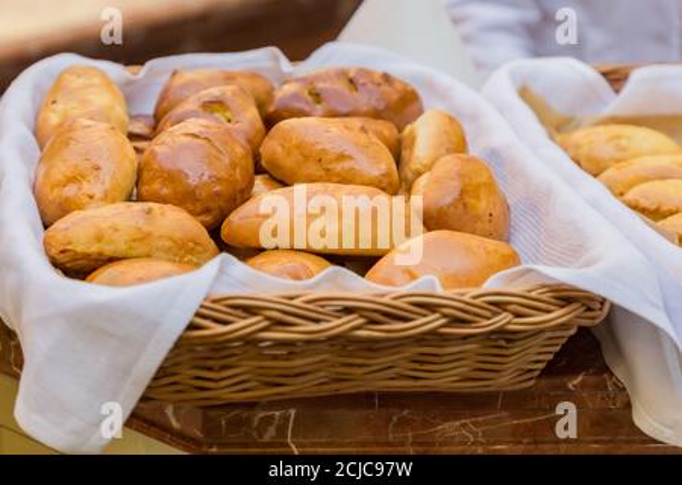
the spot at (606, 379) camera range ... 0.886 metres
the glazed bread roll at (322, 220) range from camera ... 0.879 metres
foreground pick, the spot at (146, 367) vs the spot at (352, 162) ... the spot at (146, 367)
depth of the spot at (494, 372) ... 0.843 metres
